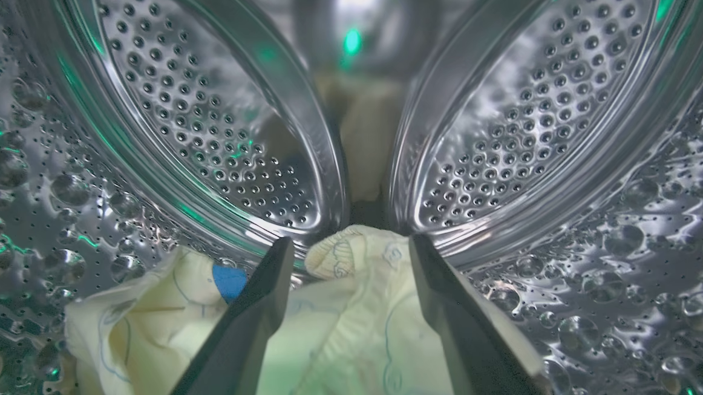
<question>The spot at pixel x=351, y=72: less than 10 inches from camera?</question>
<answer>Yes.</answer>
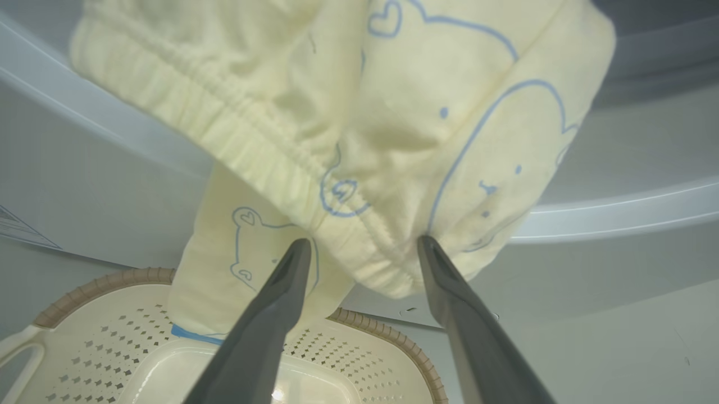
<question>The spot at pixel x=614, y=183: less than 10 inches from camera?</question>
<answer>Yes.</answer>
